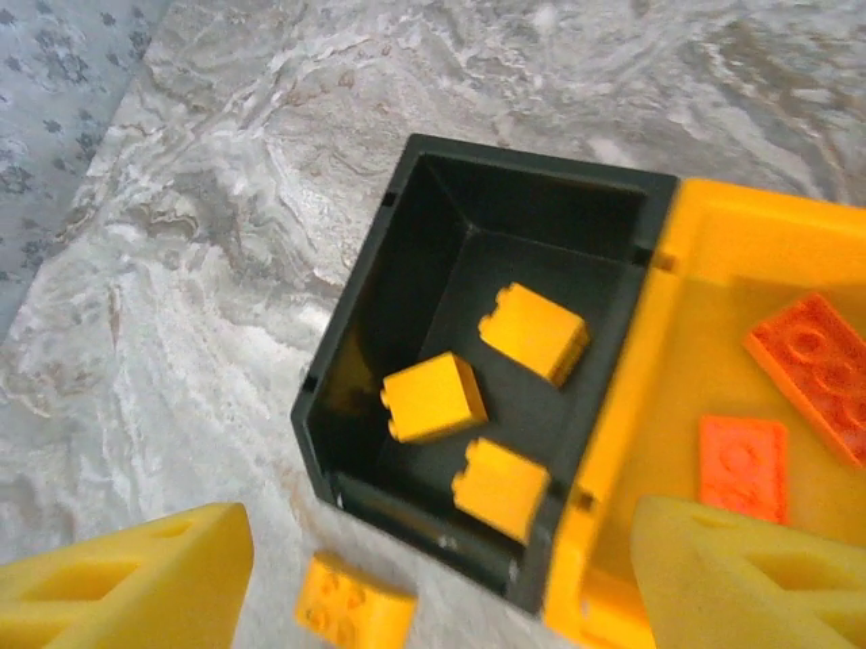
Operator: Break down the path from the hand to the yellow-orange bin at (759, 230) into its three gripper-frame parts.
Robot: Right 0.117m, then up 0.022m, then forward 0.117m
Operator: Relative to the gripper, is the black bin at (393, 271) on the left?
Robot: Yes
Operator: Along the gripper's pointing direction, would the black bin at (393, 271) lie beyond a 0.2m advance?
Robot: No
